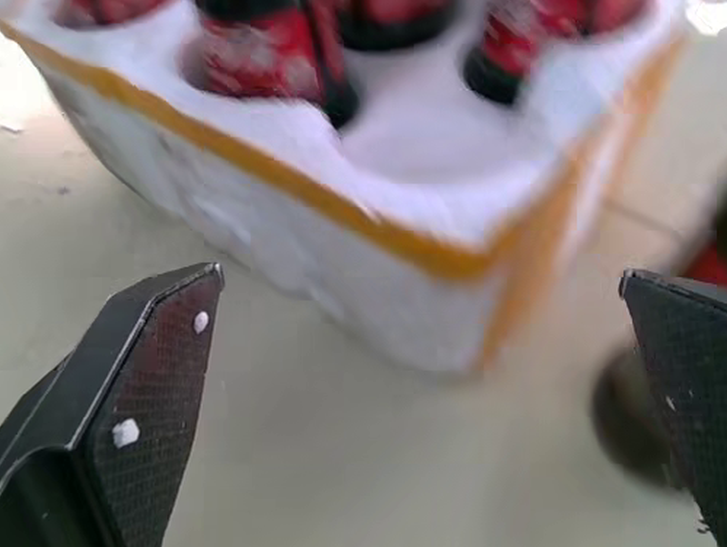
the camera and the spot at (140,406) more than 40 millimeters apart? Yes
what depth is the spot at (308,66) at Somewhere near 192 millimeters.
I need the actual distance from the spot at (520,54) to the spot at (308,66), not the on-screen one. Close to 75 millimeters.
